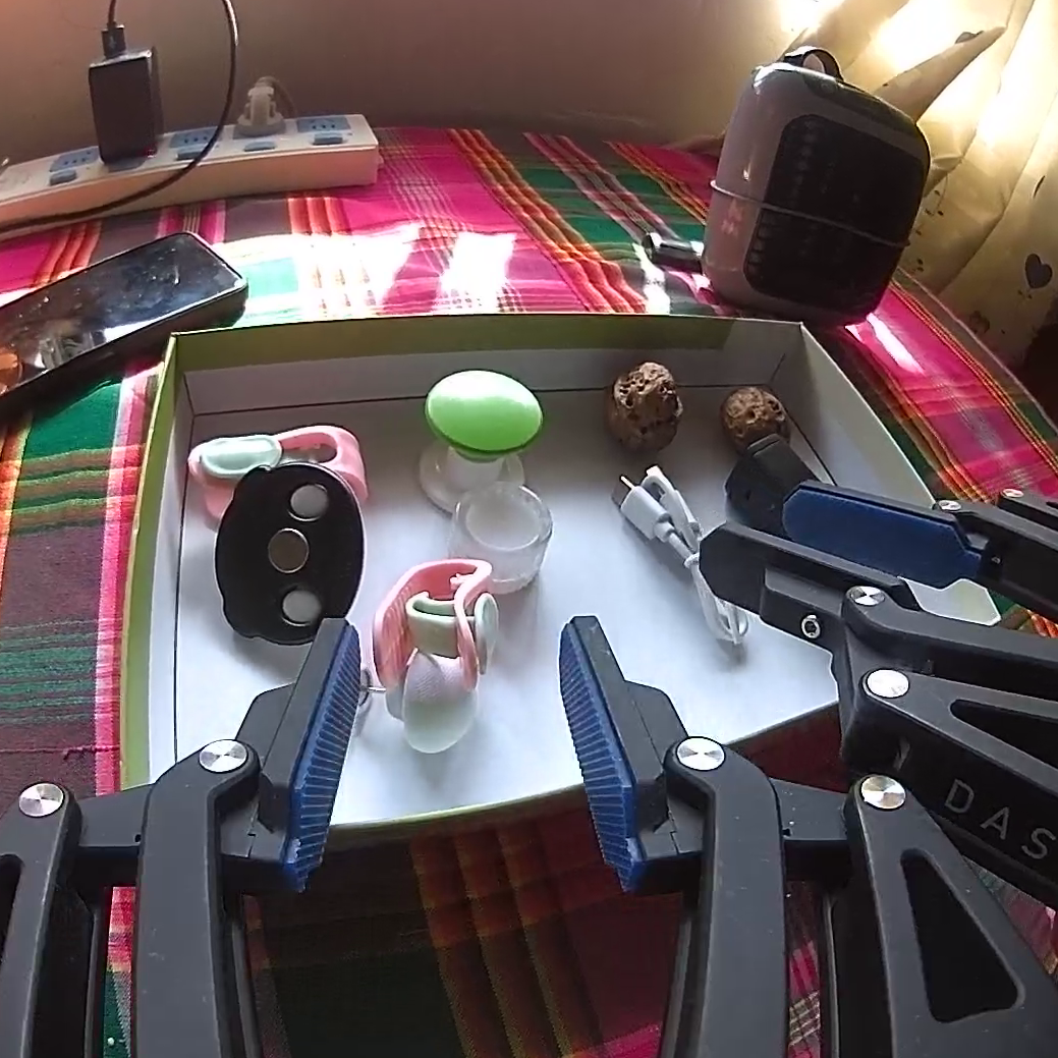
Prompt: Someone sees this photo directly on a screen. Which half, left or right, should they look at to find the white power strip? Format: JSON
Response: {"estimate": "left"}

Prompt: If the gripper were directly over the white power strip but should be over the green-topped knob, which way should it shift to correct the error, left or right? Format: JSON
Response: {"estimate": "right"}

Prompt: If someone at the camera is told to take the rightmost of the two, which do they pick, the green-topped knob or the dark phone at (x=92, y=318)? Format: JSON
Response: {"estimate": "the green-topped knob"}

Prompt: Would a depth camera at this viewpoint give the dark phone a greater depth reading than the white power strip? Format: JSON
Response: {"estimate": "no"}

Prompt: If you covered the right half of this photo with your hand, would most of the dark phone still be visible? Format: JSON
Response: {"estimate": "yes"}

